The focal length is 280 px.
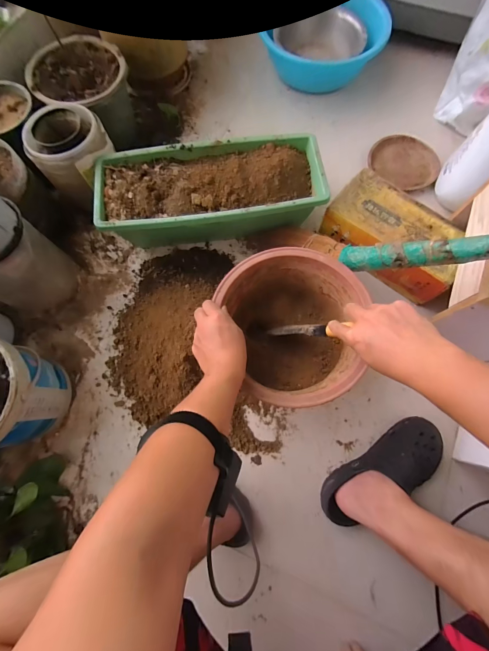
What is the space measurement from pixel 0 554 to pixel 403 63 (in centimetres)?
150.9

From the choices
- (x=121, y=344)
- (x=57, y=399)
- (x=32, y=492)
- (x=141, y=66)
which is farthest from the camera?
(x=141, y=66)

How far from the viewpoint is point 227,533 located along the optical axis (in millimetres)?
484

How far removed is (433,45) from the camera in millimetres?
792

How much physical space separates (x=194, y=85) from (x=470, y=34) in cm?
73.0

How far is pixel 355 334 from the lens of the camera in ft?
1.129

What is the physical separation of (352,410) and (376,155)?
69.3cm

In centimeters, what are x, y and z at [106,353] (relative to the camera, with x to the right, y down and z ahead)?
(-31.9, 6.5, 64.9)

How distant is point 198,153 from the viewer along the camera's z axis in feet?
2.081

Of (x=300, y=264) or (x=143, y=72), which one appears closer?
(x=300, y=264)

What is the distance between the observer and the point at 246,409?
61.1cm

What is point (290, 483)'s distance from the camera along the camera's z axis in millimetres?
572

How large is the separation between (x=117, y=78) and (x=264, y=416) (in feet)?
2.705

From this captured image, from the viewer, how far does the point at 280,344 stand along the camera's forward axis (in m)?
0.599

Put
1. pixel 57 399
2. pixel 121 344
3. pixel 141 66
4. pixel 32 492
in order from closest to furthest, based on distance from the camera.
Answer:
pixel 32 492 < pixel 57 399 < pixel 121 344 < pixel 141 66

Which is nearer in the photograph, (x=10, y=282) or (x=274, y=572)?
(x=274, y=572)

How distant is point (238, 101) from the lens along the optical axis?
2.777 ft

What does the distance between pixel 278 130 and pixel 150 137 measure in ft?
1.208

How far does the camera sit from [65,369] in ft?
2.065

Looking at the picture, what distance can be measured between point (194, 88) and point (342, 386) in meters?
0.970

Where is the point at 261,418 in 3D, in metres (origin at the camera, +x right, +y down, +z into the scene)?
(0.037, 0.201, 0.608)

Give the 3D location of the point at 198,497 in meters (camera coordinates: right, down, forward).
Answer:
(-0.040, 0.151, 0.247)

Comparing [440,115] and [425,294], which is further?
[440,115]
